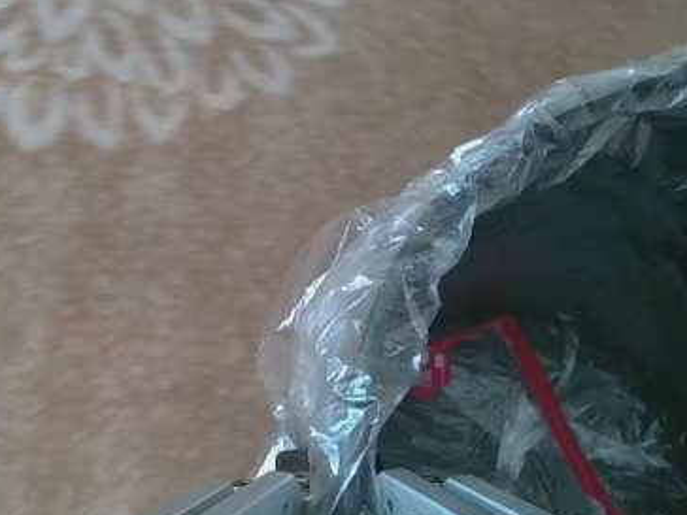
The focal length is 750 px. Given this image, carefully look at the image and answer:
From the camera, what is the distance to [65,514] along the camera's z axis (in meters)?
0.409

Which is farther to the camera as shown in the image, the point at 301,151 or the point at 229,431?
the point at 301,151

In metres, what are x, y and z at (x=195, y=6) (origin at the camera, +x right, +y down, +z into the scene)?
(-0.114, -0.191, 0.569)

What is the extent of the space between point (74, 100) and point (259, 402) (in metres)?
0.247

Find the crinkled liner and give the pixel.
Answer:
[384, 272]

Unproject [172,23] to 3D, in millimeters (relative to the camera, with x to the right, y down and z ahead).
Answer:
(-129, -176, 558)

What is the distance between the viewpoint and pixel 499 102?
2.000 ft

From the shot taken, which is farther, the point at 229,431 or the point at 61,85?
the point at 61,85

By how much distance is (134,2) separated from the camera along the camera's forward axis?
556 millimetres

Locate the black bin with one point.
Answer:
(655, 376)

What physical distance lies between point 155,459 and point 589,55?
486 millimetres

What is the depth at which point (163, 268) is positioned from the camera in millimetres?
482

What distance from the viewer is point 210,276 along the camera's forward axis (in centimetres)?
48.9

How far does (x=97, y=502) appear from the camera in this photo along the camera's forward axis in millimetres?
416

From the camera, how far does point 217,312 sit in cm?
48.0

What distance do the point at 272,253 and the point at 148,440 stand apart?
150mm

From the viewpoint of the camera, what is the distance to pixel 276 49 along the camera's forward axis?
573 mm

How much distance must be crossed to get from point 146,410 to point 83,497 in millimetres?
62

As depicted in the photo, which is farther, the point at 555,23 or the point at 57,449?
the point at 555,23
